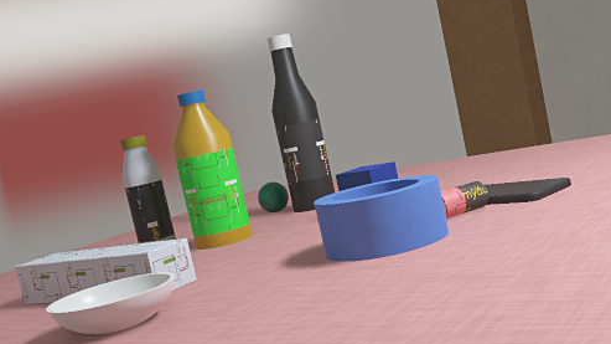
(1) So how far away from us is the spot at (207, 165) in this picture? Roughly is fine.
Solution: Estimated at 83 centimetres.
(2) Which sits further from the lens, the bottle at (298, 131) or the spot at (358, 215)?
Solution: The bottle at (298, 131), I'd say.
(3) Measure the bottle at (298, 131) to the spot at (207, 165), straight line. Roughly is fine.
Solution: About 18 centimetres.
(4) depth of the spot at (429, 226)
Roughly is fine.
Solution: 60 centimetres, roughly.
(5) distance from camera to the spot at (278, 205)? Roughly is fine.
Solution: Close to 103 centimetres.
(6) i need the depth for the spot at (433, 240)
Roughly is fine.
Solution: Its depth is about 60 centimetres.
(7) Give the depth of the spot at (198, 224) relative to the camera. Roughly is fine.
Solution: The depth is 84 centimetres.
